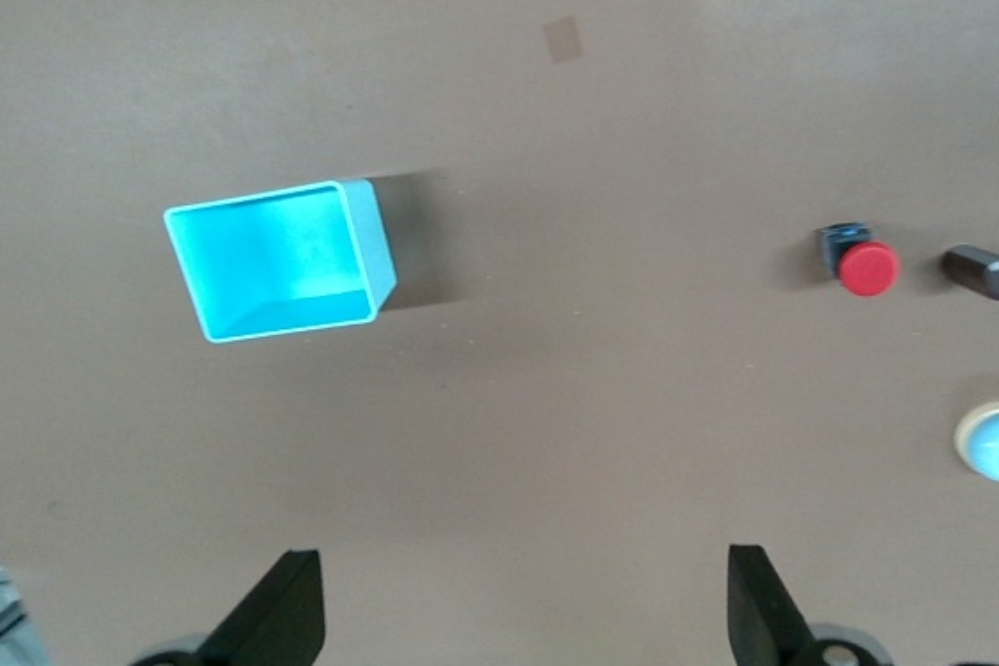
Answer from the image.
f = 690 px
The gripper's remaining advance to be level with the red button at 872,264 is 0.31 metres.
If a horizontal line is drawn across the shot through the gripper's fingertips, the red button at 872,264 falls above it.
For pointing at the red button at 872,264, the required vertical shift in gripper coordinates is up.
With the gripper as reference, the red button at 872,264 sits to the right.
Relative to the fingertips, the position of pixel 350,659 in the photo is lower.
